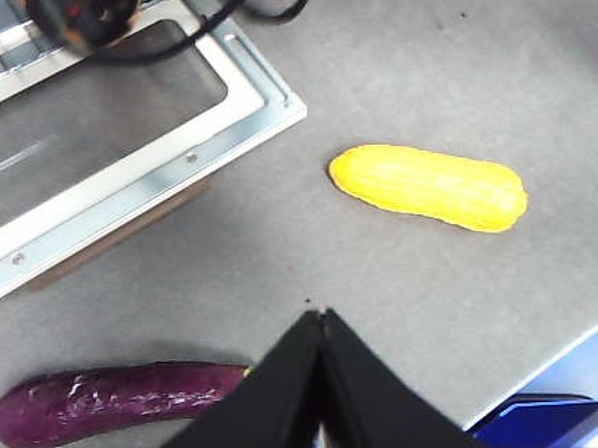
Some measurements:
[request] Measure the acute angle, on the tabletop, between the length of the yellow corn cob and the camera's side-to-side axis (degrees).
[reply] 13
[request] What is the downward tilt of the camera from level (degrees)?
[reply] 69
